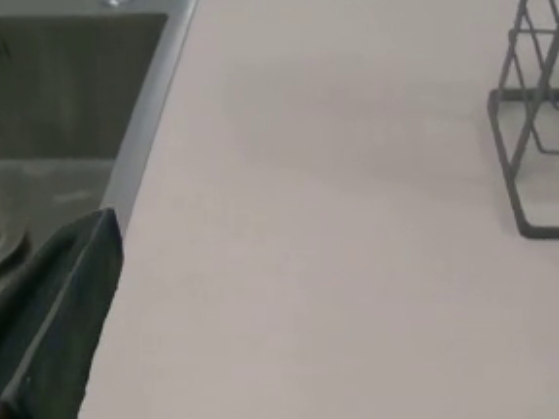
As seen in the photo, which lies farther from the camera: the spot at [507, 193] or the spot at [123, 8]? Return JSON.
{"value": "spot at [123, 8]"}
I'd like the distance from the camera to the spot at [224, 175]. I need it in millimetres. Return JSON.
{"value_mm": 449}
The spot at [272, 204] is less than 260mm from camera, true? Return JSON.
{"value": false}
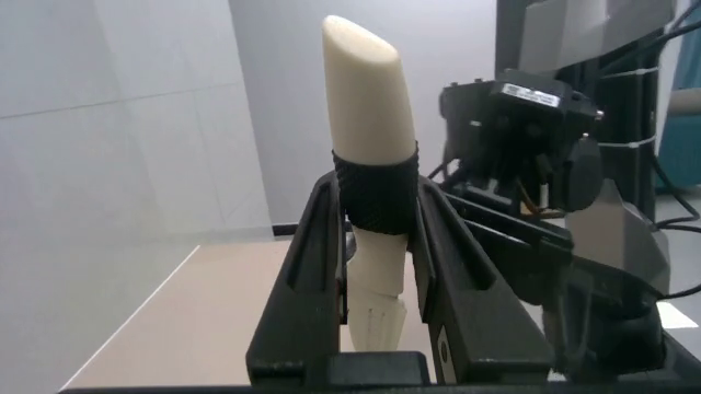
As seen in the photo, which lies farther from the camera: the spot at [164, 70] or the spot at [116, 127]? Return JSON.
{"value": "spot at [164, 70]"}
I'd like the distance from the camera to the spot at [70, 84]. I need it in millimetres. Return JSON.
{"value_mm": 577}
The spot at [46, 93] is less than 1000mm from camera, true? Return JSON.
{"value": true}
